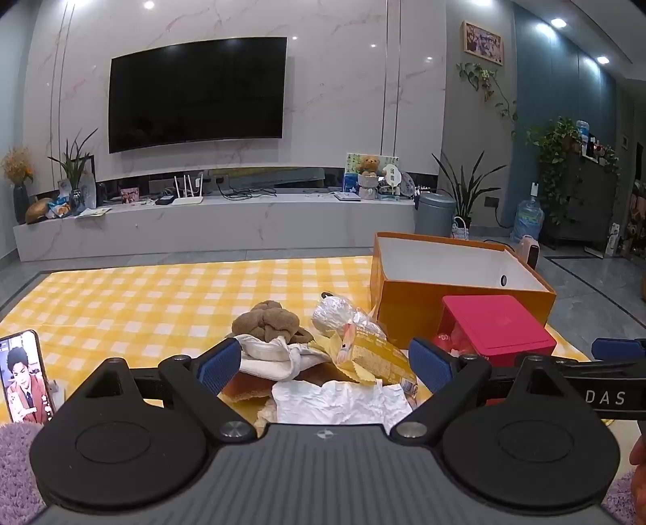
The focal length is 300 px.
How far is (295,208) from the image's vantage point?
177.3 cm

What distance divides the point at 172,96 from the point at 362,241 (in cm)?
155.5

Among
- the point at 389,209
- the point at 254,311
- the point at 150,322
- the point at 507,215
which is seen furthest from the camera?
the point at 507,215

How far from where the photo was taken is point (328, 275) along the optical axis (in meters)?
0.64

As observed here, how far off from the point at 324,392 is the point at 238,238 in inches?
64.53

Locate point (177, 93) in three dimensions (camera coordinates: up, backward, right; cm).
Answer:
(107.7, -146.2, -89.7)

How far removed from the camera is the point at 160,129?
1.54 metres

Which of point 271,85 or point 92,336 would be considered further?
point 271,85

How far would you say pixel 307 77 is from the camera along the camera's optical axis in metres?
1.64

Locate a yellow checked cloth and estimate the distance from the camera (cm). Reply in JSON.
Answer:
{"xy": [141, 299], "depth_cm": 50.2}

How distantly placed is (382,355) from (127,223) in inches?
73.82

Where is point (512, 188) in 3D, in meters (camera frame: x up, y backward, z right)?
(0.685, -2.149, 1.623)

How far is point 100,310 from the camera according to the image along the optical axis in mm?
454

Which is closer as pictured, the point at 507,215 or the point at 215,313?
the point at 215,313

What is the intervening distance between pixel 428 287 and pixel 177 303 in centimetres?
42.8

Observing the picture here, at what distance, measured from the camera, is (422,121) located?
186.0 cm

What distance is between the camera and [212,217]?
170.5cm

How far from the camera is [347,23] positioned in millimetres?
1489
